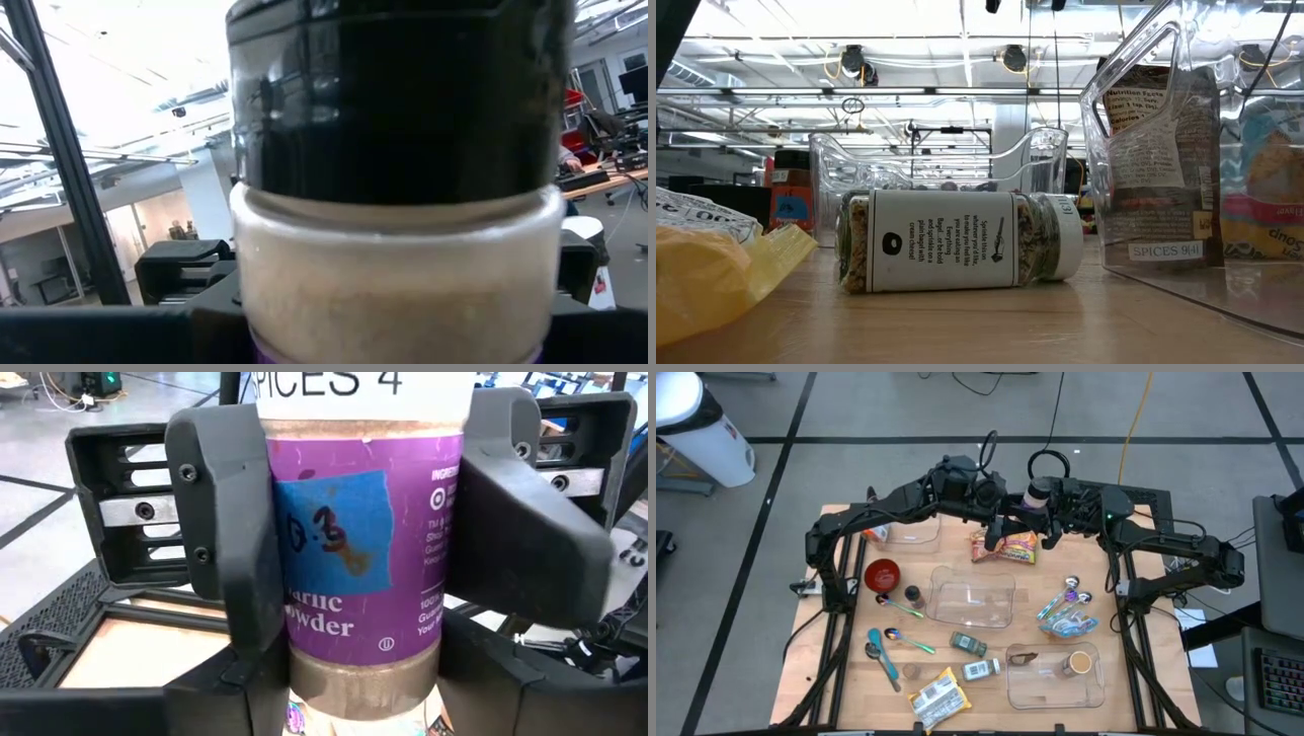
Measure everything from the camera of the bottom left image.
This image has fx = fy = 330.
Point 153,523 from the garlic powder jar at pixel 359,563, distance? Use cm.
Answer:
8.1 centimetres
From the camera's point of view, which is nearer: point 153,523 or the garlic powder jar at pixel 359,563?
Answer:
the garlic powder jar at pixel 359,563
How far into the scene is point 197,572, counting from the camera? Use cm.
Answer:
10.4 centimetres
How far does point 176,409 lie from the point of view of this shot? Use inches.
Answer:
152.7 inches
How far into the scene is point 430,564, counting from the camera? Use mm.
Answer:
73 millimetres
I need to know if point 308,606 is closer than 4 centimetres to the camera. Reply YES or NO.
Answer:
NO
